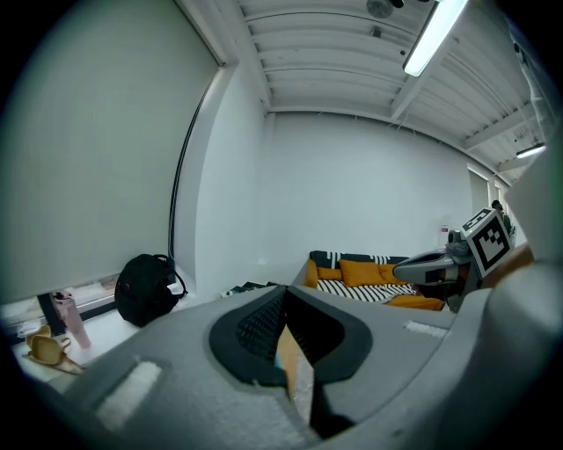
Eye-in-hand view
### From the camera's point of view, is the surface at (280, 214) more than 420 cm away? Write 1 for yes and 0 for no.
0

### Which one is more distant from the lens: the surface at (229, 167) or the surface at (158, 208)?
surface at (229, 167)

### How much further away from here is the surface at (325, 134) than the surface at (179, 225)? In centimeters, please.
82

